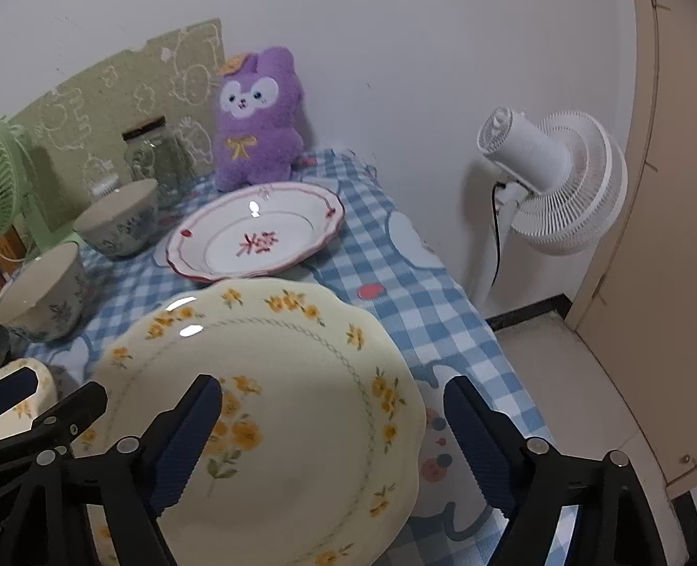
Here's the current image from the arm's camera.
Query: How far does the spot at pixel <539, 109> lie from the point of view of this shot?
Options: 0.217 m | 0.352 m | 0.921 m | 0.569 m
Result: 0.569 m
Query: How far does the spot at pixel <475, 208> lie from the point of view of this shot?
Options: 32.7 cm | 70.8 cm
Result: 70.8 cm
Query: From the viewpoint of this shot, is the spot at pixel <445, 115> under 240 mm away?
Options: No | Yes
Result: No
